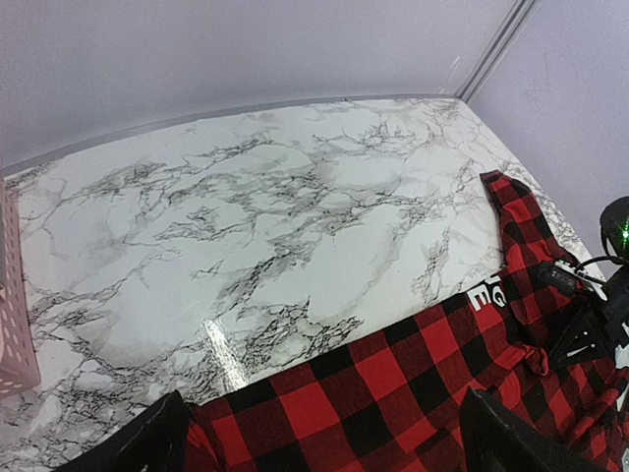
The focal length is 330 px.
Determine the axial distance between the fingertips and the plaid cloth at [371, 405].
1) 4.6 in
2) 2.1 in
1) 4.6 in
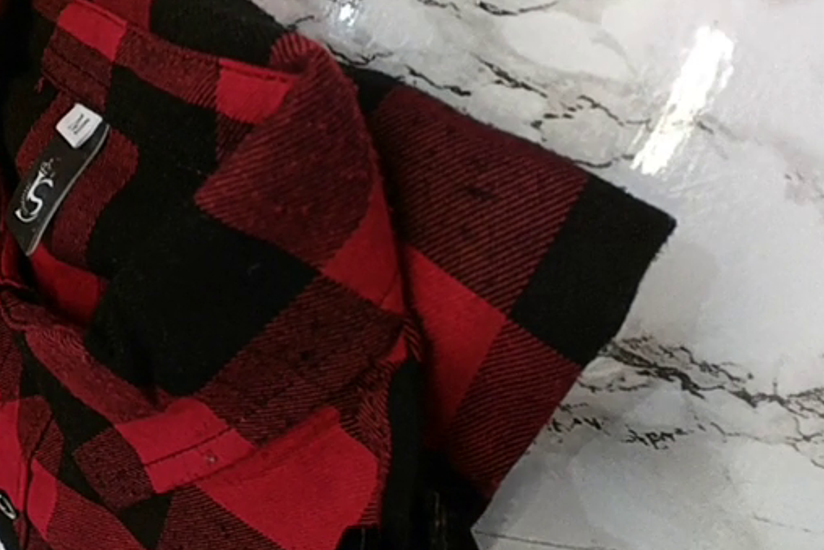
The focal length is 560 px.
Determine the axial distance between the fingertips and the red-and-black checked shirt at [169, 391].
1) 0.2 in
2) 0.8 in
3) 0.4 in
2) 0.8 in
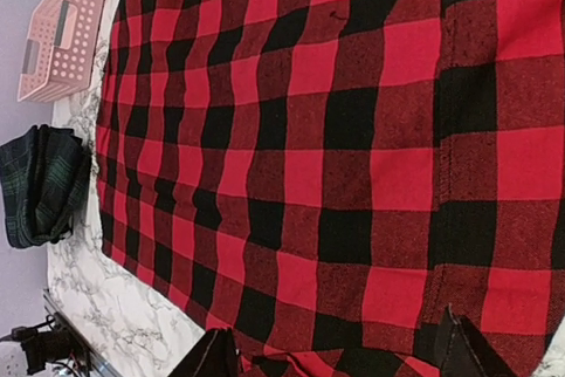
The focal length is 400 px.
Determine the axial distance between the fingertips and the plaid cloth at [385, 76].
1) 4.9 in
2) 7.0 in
2) 7.0 in
